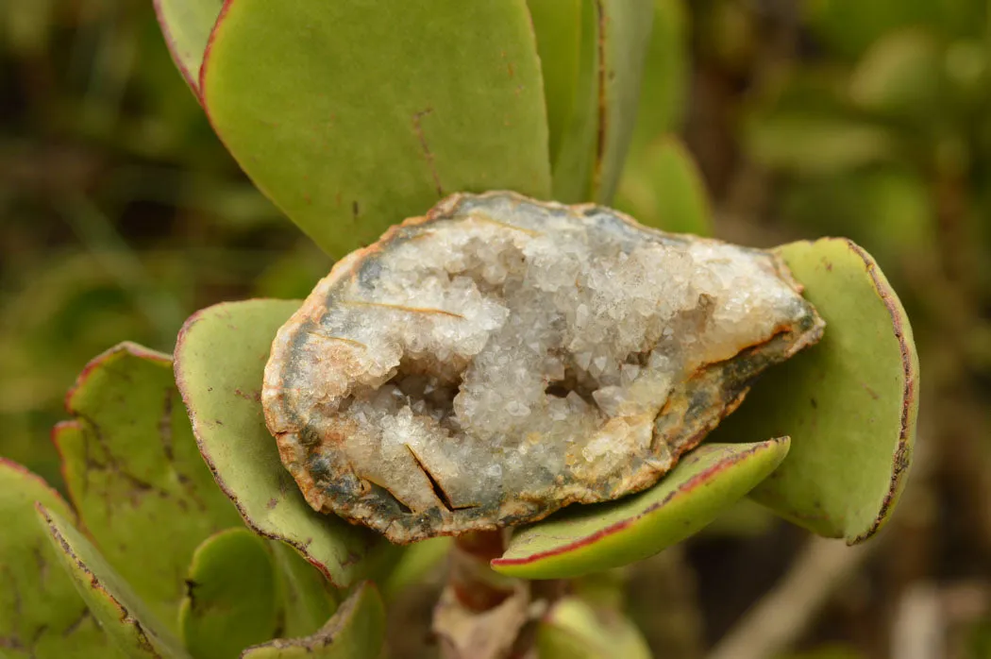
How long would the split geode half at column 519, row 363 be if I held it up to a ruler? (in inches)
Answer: Around 3.1 in long.
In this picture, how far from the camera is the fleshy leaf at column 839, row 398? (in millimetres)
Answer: It's about 208 mm away.
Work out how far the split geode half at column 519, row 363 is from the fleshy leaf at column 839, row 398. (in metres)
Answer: ~0.046 m
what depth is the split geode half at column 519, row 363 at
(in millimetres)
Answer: 207 mm, roughly.
